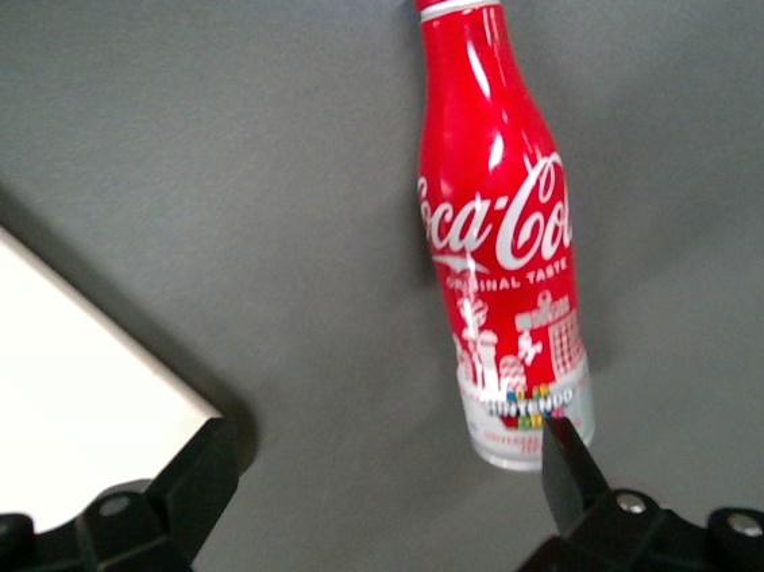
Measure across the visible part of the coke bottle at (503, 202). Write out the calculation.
Real size: about 5.1 cm
Edges: (420, 212), (567, 195)
Size in the image = sqrt((567 - 420)^2 + (212 - 195)^2) = 148 px
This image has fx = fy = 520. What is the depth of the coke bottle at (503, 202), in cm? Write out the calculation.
Depth = focal length * real size / size in the image = 520 * 5.1 / 148 = 17.9 cm
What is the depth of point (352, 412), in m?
0.24
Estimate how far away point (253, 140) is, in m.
0.20
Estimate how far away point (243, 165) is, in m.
0.21
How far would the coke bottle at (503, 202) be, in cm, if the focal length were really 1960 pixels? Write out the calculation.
Depth = focal length * real size / size in the image = 1960 * 5.1 / 148 = 67.5 cm
